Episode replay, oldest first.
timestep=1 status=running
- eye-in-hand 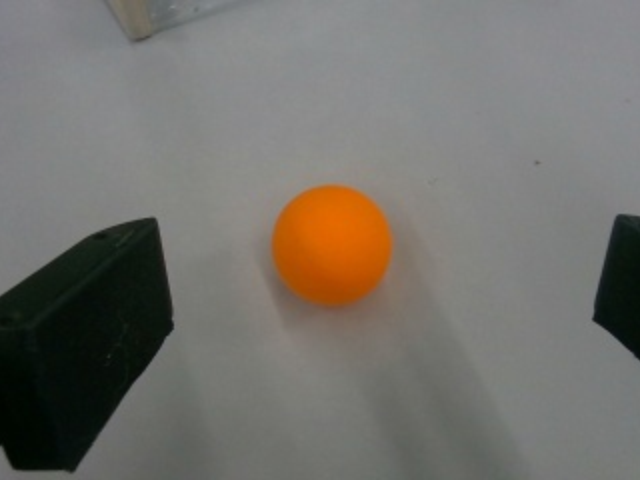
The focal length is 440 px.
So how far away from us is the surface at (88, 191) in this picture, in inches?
7.3 in.
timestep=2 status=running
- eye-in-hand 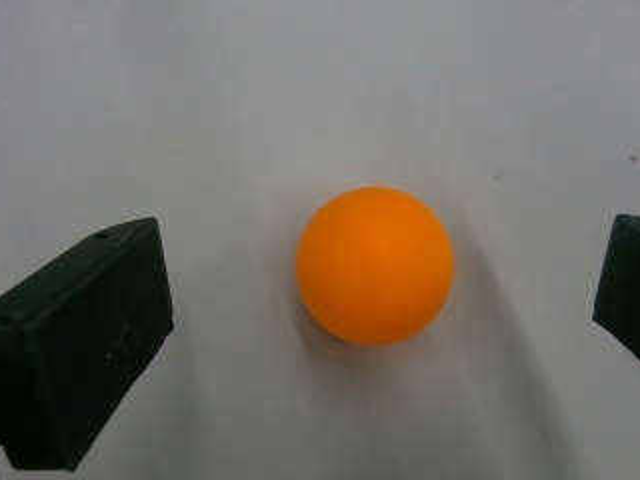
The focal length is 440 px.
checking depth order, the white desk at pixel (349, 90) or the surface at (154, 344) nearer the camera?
The surface at (154, 344).
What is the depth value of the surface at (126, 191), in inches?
5.7 in.
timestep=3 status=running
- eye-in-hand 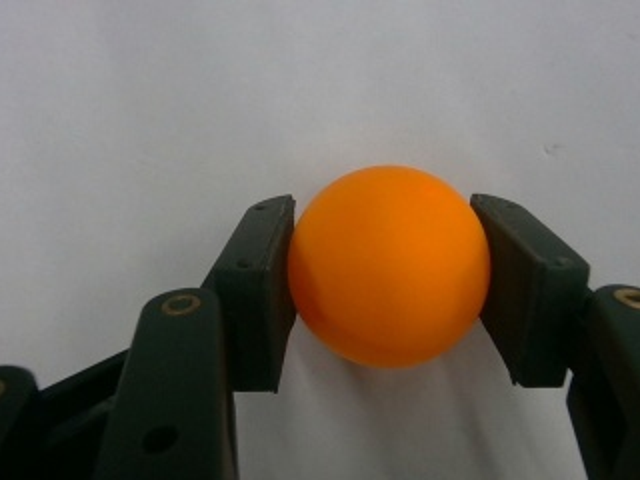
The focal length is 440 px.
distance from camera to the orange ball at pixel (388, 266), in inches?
3.0 in.
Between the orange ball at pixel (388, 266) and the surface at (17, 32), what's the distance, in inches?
5.2 in.
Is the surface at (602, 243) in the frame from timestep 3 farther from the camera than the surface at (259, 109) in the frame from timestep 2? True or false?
False.
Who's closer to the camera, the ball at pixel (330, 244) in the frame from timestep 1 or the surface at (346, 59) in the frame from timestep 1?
The ball at pixel (330, 244) in the frame from timestep 1.
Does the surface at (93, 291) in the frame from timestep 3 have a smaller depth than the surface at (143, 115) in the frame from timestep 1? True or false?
True.
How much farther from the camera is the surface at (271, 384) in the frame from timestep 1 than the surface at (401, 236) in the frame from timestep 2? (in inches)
2.0 in.
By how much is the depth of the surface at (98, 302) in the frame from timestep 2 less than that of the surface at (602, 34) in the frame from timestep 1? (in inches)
5.4 in.
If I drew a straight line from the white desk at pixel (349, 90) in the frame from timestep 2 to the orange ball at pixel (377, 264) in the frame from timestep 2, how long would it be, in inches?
3.1 in.
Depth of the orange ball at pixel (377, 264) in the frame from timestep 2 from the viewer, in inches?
3.9 in.
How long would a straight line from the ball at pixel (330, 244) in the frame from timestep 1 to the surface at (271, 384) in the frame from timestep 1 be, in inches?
2.2 in.
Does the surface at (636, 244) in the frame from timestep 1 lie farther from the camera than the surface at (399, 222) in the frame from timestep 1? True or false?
False.
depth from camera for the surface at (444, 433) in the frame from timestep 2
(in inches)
4.7 in.
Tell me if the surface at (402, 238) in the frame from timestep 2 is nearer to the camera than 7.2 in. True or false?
True.
